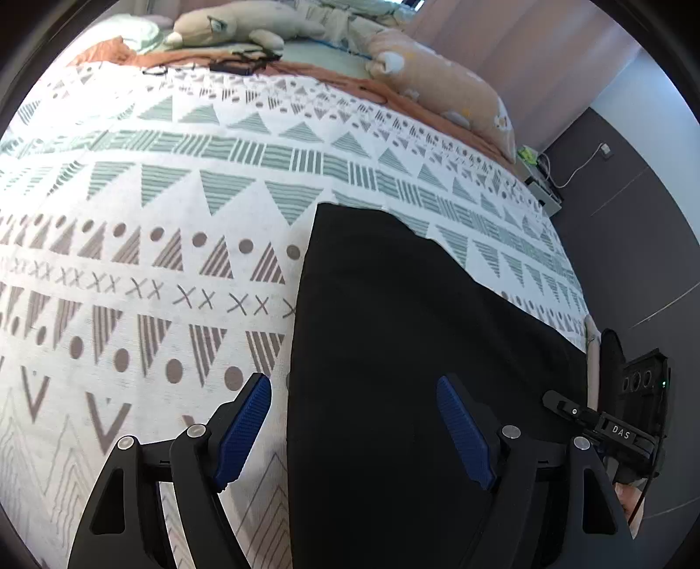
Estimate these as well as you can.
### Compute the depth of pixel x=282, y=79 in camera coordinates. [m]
0.393 meters or so.

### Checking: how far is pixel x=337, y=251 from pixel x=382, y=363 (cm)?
Roughly 9.4 centimeters in a straight line.

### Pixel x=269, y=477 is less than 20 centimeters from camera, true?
Yes.

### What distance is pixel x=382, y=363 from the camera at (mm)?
About 181 millimeters from the camera.

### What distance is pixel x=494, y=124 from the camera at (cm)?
I'd estimate 70.8 centimeters.

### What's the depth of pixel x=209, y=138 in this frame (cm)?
Maybe 27.0 centimeters.

